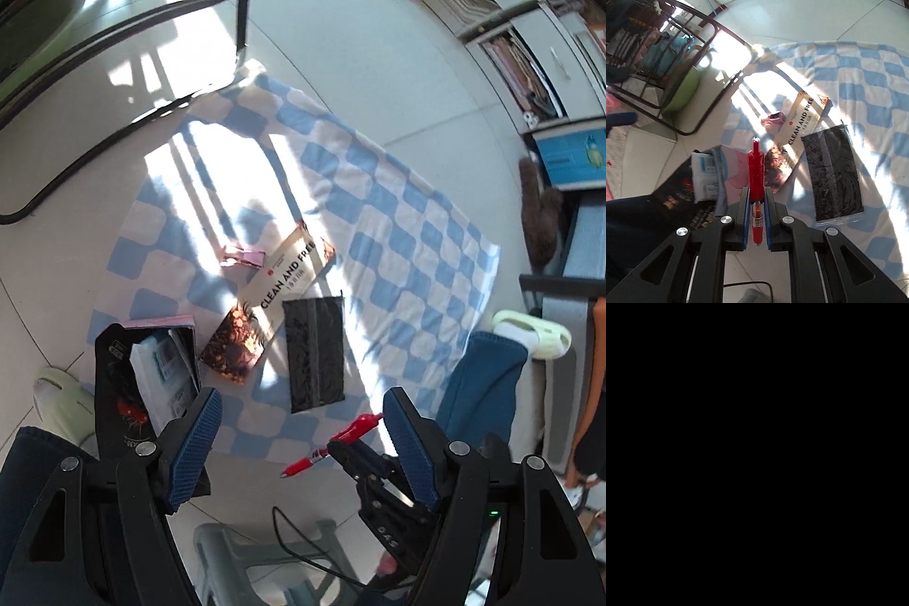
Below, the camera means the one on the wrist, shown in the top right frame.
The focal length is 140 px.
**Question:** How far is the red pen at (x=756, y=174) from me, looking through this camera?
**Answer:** The distance between the lens and the red pen at (x=756, y=174) is 10.1cm.

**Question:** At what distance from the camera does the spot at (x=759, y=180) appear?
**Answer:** Looking through the camera, the spot at (x=759, y=180) is about 10.3cm away.

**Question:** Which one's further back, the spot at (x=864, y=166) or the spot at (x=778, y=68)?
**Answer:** Given the spot at (x=864, y=166) and the spot at (x=778, y=68), the farther one from the lens is the spot at (x=778, y=68).

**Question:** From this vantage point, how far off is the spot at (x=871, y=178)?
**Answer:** The spot at (x=871, y=178) appears at a camera distance of 18.6cm.

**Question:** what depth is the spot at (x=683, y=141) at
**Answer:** From the viewpoint of this photo, the spot at (x=683, y=141) is 49.3cm away.

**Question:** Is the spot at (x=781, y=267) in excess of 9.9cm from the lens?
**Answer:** Yep

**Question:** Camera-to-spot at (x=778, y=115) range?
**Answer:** Along the camera's viewing axis, the spot at (x=778, y=115) is 29.9cm out.

